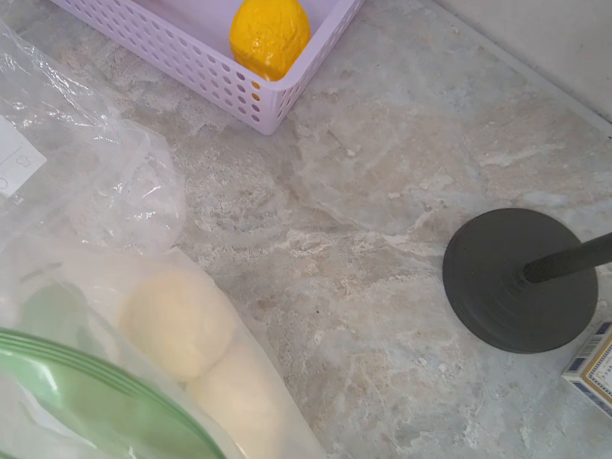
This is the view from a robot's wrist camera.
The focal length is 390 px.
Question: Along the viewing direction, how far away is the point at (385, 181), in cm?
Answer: 40.1 centimeters

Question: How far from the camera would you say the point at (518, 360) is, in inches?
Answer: 14.5 inches

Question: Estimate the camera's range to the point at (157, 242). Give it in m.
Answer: 0.351 meters

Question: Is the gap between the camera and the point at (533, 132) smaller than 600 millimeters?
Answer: yes

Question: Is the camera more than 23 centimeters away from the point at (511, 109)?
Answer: yes

